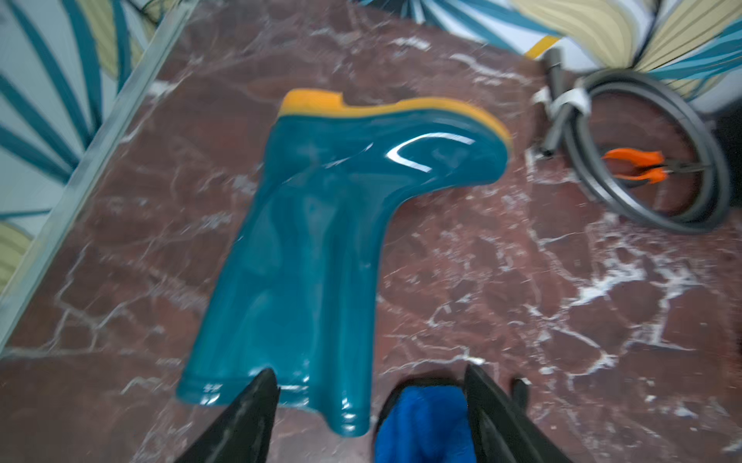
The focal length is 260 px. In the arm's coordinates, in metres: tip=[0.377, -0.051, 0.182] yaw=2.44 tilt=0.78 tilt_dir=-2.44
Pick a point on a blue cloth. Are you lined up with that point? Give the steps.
Blue cloth: pixel (423, 433)
Where the gripper would land if it went straight down: (343, 342)
Gap right in the image: about 0.073 m
Gap up in the image: about -0.072 m
Image right, in the arm's axes = (cos(yaw), sin(yaw)) = (cos(2.44), sin(2.44)) = (-0.764, 0.645)
Image up, in the arm's axes = (-sin(yaw), cos(yaw)) = (-0.645, -0.764)
Move = gap right * image right + gap up * image up = 0.073 * (-0.764, 0.645) + (-0.072) * (-0.645, -0.764) = (-0.009, 0.102) m
Target = tip + move = (0.377, -0.051) + (-0.009, 0.102) = (0.368, 0.051) m
Length of the move = sqrt((-0.009)^2 + 0.102^2) = 0.102 m
Lined up (within 0.02 m)? 0.102 >= 0.02, so no
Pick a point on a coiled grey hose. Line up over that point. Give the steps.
Coiled grey hose: pixel (606, 188)
Where the gripper would land if it went straight down: (343, 342)
Gap right in the image: about 0.309 m
Gap up in the image: about 0.155 m
Image right, in the arm's axes = (cos(yaw), sin(yaw)) = (cos(2.44), sin(2.44)) = (-0.764, 0.645)
Image up, in the arm's axes = (-sin(yaw), cos(yaw)) = (-0.645, -0.764)
Move = gap right * image right + gap up * image up = 0.309 * (-0.764, 0.645) + 0.155 * (-0.645, -0.764) = (-0.336, 0.081) m
Target = tip + move = (0.377, -0.051) + (-0.336, 0.081) = (0.041, 0.030) m
Length of the move = sqrt((-0.336)^2 + 0.081^2) = 0.346 m
Already lined up (within 0.02 m)? 0.346 >= 0.02, so no
